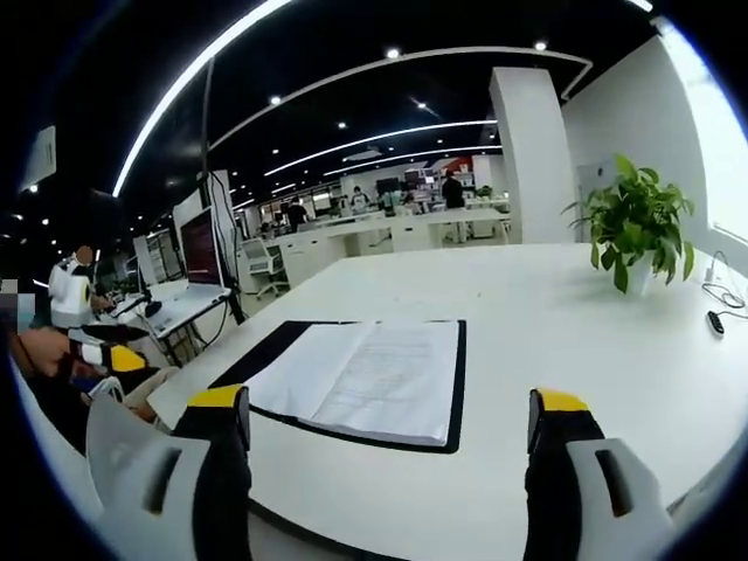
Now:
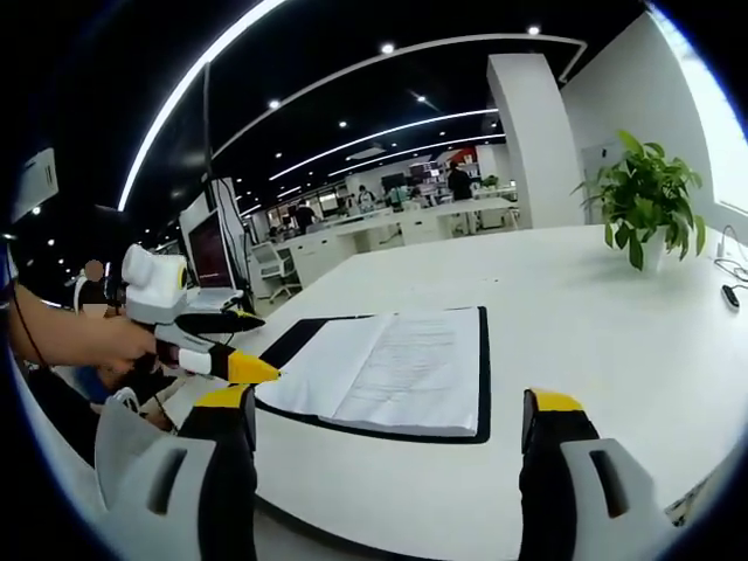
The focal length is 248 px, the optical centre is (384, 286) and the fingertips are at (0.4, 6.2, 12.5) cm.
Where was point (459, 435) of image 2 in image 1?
[430, 444]
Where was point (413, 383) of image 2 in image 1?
[389, 392]
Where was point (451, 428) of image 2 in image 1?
[422, 437]
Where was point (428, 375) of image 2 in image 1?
[404, 385]
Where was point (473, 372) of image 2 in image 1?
[448, 384]
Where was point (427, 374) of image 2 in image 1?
[403, 384]
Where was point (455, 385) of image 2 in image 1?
[429, 395]
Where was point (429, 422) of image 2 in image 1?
[403, 430]
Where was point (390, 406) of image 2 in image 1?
[366, 412]
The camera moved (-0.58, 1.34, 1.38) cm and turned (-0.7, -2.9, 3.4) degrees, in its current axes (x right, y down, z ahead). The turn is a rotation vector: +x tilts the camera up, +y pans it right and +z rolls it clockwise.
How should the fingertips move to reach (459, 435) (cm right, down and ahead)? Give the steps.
Same point in image 1: (430, 444)
Lens distortion: too large to triangulate
Depth ≈ 23.2 cm
Right of the camera ≈ 8.5 cm
Down from the camera ≈ 16.7 cm
Offset = (right, down, depth) − fingertips = (8.5, 16.7, 23.2) − (0.4, 6.2, 12.5) = (8.1, 10.5, 10.7) cm
Between the fingers? no
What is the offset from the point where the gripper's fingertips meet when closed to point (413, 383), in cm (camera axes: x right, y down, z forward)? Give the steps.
Same point in image 1: (389, 392)
Lens distortion: small
Corrected for the turn = (389, 392) rotated by (0.7, 2.9, -3.4) degrees = (408, 388)
Disparity in x = 408 − 413 = -5 px, too small to triangulate
Depth ≈ 32.2 cm
Right of the camera ≈ 4.0 cm
Down from the camera ≈ 13.5 cm
Offset = (right, down, depth) − fingertips = (4.0, 13.5, 32.2) − (0.4, 6.2, 12.5) = (3.6, 7.3, 19.7) cm
Between the fingers? no
